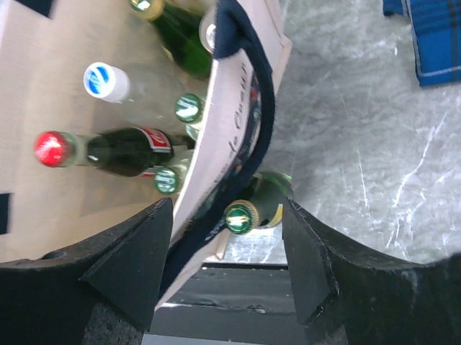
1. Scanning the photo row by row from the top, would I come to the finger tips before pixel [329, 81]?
No.
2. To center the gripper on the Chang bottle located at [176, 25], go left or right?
The Chang bottle located at [176, 25]? left.
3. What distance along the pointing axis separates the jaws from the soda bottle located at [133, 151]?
Close to 4.5 inches.
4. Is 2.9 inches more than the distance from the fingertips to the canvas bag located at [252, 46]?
no
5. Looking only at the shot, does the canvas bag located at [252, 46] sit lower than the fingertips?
No.
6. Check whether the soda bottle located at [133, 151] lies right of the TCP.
no
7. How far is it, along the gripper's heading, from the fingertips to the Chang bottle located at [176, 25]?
8.7 inches or so.
